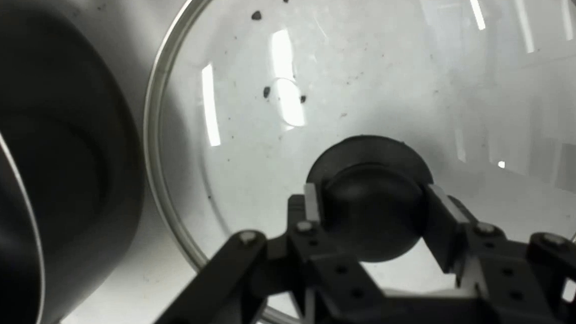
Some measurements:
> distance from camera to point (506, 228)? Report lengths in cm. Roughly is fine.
22
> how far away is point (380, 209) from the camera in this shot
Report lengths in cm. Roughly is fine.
15
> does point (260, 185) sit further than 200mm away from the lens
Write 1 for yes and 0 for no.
1
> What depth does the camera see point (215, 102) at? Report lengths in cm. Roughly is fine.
24
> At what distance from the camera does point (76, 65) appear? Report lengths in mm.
210
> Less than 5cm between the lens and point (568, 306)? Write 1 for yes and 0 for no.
0
